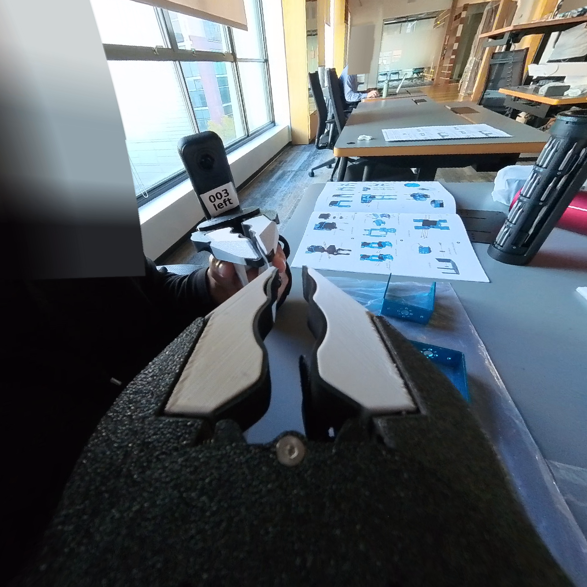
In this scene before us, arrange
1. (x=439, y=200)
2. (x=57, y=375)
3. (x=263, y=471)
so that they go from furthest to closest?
(x=439, y=200), (x=57, y=375), (x=263, y=471)

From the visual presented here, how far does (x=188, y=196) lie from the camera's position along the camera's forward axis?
6.881 feet

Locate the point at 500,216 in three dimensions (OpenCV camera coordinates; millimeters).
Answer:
(396, -147, 472)

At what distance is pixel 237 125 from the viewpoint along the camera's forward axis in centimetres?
332.0

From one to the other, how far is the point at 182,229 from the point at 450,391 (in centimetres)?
226.5

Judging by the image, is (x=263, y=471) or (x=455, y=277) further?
(x=455, y=277)

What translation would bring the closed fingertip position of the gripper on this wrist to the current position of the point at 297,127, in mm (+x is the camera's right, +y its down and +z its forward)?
(63, -2922, 4193)

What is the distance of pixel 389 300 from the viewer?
0.976 ft

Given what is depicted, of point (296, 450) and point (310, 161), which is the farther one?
point (310, 161)

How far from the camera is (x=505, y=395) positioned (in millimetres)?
226

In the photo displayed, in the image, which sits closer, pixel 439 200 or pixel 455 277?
pixel 455 277

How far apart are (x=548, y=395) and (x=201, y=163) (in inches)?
15.70

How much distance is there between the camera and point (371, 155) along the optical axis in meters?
0.959

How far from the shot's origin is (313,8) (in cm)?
375.9

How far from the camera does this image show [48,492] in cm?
23.0

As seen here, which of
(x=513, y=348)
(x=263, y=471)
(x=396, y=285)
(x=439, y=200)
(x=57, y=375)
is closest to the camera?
(x=263, y=471)

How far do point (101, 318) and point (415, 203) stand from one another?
1.883ft

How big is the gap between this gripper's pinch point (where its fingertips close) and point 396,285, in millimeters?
249

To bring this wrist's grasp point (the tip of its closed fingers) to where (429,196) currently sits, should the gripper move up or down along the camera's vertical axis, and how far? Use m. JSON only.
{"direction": "up", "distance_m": 0.195}

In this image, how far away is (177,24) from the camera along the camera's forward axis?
7.016 feet

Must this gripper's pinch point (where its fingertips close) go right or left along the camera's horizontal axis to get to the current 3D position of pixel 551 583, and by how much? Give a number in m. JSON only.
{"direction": "right", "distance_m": 0.042}

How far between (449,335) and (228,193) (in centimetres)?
30.3

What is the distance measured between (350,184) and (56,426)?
2.323 feet

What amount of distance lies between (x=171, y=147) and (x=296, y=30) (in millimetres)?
2990

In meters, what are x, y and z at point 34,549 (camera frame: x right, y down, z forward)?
(-0.237, 0.234, 0.225)

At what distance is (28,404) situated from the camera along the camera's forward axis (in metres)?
0.213

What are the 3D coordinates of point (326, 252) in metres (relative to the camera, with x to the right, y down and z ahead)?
(0.057, -0.071, 0.431)
